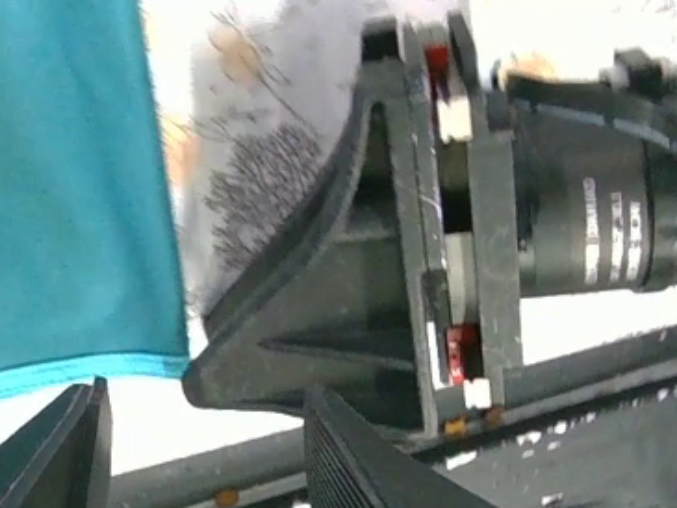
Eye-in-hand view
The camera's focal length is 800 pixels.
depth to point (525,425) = 0.368 m
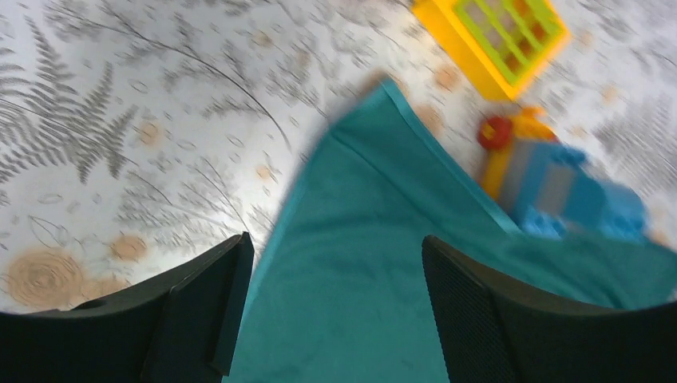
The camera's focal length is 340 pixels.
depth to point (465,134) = 0.280 m
